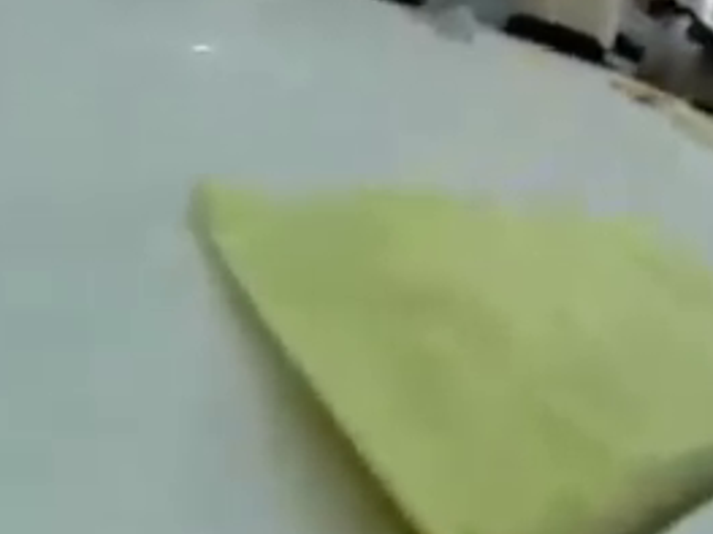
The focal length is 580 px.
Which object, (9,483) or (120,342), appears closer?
(9,483)

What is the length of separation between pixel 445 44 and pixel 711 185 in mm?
474

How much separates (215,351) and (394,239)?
110 mm

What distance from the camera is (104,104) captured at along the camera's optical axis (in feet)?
1.14

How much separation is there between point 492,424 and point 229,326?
4.00 inches

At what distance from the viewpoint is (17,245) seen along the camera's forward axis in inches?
8.50

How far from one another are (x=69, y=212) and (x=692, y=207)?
0.60m

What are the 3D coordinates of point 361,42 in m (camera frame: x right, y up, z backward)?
(-0.001, 0.288, -0.703)

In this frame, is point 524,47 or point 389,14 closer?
point 389,14

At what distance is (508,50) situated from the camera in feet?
3.49

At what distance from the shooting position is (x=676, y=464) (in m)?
0.19

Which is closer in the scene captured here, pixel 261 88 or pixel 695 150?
pixel 261 88

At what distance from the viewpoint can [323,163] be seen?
0.35 m

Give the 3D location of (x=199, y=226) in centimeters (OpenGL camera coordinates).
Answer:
(-7.3, 1.9, -26.1)

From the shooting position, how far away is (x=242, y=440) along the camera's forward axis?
17.1 centimetres

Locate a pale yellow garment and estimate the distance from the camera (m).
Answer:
(511, 356), 0.214 m

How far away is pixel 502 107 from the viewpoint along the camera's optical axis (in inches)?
25.03

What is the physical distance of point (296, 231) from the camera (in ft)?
0.85
